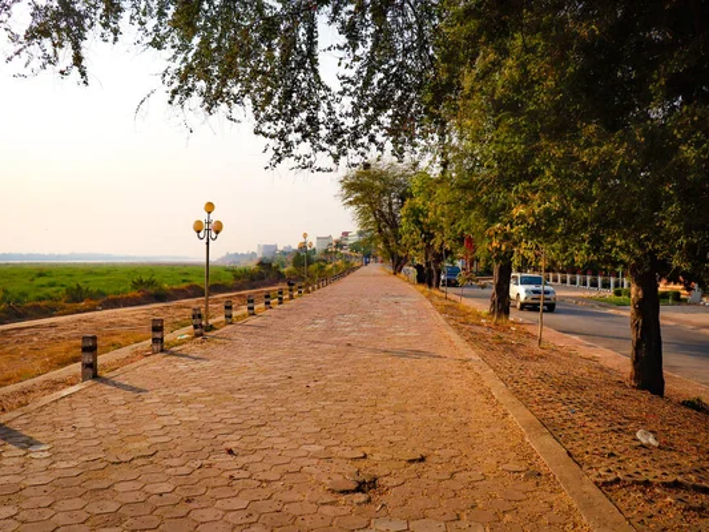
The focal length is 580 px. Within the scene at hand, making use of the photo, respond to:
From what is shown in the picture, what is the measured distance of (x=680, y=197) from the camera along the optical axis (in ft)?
16.7

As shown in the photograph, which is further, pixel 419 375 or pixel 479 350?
pixel 479 350

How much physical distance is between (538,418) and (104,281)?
5777 centimetres

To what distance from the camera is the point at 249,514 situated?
4.08 meters

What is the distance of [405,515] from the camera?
13.5ft

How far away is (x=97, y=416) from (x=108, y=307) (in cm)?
2670

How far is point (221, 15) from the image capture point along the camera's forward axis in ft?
21.3

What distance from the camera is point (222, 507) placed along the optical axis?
4.19 meters

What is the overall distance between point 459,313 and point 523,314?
4.36m

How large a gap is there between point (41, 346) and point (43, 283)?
38448 millimetres

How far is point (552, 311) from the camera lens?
26116 millimetres

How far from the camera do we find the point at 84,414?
676cm

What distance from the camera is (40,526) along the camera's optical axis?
3.82m

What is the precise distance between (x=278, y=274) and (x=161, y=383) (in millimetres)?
55250

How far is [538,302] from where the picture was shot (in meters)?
27.0

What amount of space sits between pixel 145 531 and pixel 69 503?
82cm

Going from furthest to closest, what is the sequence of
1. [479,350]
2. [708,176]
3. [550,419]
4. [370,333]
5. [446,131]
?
[370,333], [479,350], [446,131], [550,419], [708,176]

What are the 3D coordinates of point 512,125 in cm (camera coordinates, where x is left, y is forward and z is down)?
(-218, 805, -194)

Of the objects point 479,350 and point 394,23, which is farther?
point 479,350

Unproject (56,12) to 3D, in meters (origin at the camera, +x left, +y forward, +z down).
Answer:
(3.09, 5.96, -2.63)

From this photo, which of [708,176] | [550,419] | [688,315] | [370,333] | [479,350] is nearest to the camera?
[708,176]

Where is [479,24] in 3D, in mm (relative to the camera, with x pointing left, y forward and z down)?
(-1479, 6898, -2857)

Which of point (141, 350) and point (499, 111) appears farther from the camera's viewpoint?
point (141, 350)
